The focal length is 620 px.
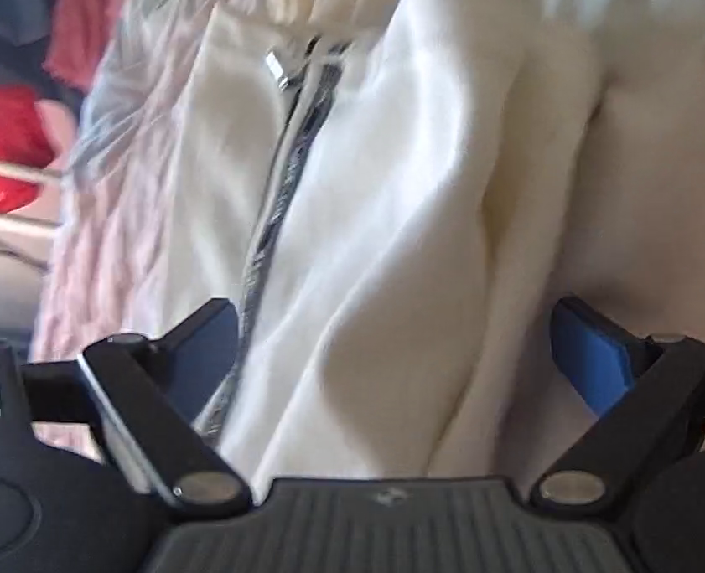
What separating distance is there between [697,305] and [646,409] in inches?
2.88

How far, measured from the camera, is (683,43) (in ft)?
0.454

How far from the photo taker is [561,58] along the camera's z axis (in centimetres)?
13.6

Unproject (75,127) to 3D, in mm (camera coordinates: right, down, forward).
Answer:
(-711, -375, 1444)

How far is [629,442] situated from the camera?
6.8cm

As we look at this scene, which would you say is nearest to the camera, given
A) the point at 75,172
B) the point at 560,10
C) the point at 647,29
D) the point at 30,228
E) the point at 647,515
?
the point at 647,515

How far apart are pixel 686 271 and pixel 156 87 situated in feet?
1.541

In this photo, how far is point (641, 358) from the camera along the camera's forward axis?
0.095m

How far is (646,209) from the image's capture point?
14.5cm

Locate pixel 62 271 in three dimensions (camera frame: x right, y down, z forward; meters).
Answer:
(-0.324, -0.004, 0.649)

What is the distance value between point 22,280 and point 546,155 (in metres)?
1.994

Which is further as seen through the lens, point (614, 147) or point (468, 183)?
point (614, 147)

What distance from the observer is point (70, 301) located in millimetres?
617

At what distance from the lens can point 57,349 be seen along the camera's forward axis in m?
0.650

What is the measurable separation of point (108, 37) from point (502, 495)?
1.400m

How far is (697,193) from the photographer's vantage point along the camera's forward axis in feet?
0.441

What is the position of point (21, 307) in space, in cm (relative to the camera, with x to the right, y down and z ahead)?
(-107.6, 11.4, 184.0)

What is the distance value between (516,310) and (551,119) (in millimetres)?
44

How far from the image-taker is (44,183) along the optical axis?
4.369ft

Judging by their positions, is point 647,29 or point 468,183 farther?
point 647,29

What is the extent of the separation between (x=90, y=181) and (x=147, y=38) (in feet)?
0.515

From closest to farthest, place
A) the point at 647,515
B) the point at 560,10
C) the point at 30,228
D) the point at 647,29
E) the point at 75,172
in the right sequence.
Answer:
the point at 647,515
the point at 647,29
the point at 560,10
the point at 75,172
the point at 30,228
